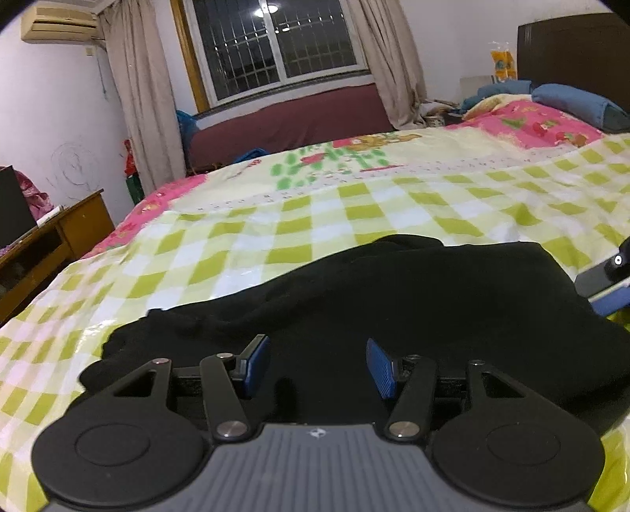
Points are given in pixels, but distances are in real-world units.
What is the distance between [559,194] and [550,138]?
415 mm

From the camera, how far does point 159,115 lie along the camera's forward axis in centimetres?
185.9

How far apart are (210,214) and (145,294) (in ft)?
0.889

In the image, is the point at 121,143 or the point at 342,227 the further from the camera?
the point at 121,143

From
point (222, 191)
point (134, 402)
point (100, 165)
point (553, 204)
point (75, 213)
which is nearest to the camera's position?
point (134, 402)

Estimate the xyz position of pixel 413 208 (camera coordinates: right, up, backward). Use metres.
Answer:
(0.145, 0.097, -0.411)

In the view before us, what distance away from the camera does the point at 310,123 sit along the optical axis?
1.938 m

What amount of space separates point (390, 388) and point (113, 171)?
2.599 meters

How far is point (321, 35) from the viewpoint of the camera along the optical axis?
182.2 cm

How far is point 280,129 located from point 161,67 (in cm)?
122.2

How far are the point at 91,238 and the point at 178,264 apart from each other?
1216mm

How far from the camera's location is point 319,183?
0.619m

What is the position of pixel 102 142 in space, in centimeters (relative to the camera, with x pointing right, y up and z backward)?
(-172.4, 105.3, -171.9)

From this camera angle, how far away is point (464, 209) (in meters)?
0.385

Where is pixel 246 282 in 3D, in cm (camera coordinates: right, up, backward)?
(-7.4, -1.0, -30.7)

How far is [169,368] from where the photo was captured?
86mm

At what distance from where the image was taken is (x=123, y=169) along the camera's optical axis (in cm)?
198.3

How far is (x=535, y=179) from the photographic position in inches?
17.96

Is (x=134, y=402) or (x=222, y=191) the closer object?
(x=134, y=402)

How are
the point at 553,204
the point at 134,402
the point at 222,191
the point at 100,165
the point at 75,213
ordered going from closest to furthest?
the point at 134,402
the point at 553,204
the point at 222,191
the point at 75,213
the point at 100,165

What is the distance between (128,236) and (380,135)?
0.987 m

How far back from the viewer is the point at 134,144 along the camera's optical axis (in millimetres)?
1884

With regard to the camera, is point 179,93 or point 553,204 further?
point 179,93
